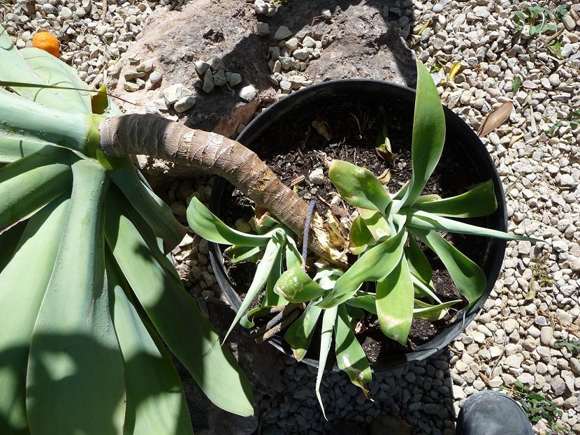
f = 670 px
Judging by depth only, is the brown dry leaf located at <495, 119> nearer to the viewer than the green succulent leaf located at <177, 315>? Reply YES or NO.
NO

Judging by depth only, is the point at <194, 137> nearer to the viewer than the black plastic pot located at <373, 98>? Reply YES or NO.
YES

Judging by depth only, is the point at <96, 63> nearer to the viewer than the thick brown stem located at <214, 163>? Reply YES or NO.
NO

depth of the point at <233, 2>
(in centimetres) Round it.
Around 117 centimetres

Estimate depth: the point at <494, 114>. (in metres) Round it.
Around 1.18 metres

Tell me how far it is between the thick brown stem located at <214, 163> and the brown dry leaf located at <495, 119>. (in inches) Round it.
Around 24 inches

